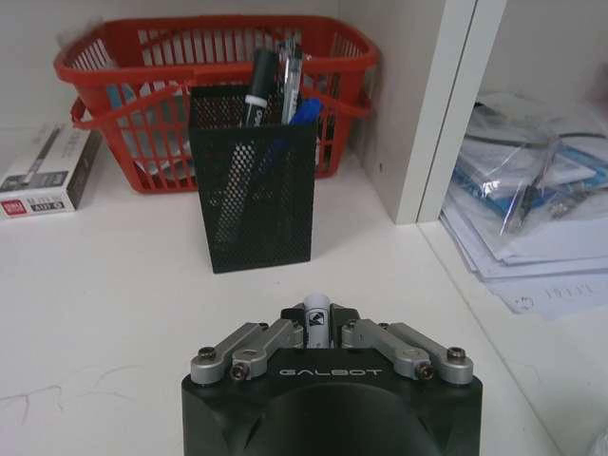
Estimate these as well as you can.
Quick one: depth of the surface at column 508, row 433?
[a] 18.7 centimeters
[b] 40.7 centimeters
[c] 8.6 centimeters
[a]
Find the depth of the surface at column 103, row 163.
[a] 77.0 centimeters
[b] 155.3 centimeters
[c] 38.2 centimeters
[c]
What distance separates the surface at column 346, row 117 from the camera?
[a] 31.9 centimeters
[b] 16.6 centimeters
[a]
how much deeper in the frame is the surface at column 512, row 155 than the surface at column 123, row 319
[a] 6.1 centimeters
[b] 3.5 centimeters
[a]
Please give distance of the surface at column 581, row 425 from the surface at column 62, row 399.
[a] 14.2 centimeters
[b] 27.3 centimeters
[b]
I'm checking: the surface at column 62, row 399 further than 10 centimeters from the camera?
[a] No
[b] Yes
[b]
